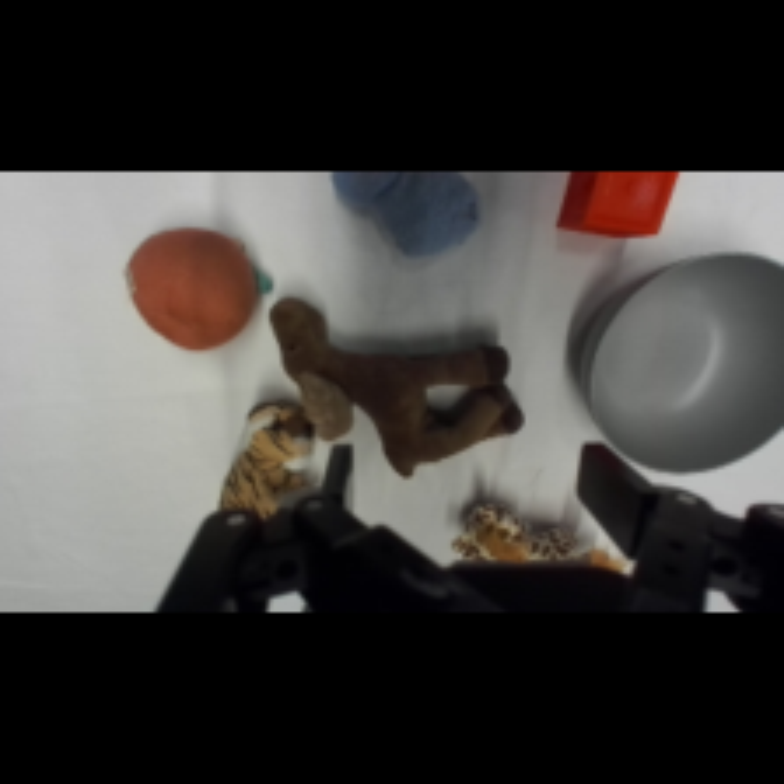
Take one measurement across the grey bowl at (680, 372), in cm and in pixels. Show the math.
Actual span ≈ 17.6 cm
Opposite edges: (680, 264), (680, 470)
Apparent span = 470 − 264 = 206 px
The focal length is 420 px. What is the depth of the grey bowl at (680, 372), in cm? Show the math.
Distance from the camera = focal length × actual span ÷ apparent span = 420 × 17.6 ÷ 206 = 35.9 cm
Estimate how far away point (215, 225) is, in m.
0.352
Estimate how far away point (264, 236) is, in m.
0.355
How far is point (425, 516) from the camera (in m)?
0.441
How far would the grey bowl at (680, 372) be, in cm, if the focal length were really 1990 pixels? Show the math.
Distance from the camera = focal length × actual span ÷ apparent span = 1990 × 17.6 ÷ 206 = 170.0 cm
